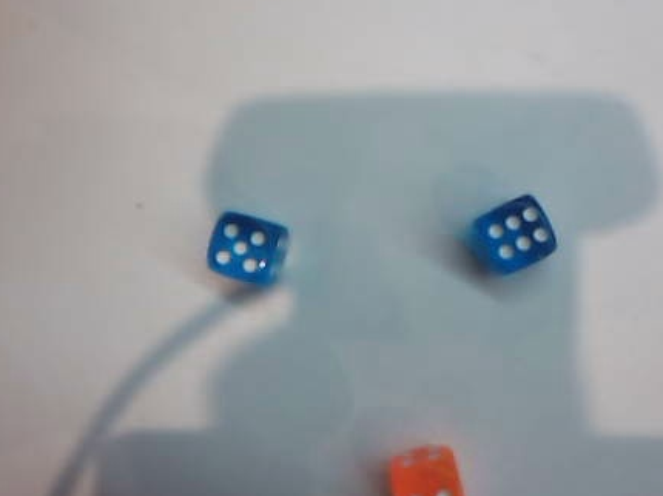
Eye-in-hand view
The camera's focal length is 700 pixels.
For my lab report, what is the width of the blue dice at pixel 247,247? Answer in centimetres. I'd say 1.4 centimetres.
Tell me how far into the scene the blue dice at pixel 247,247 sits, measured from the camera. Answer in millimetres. Its depth is about 124 millimetres.
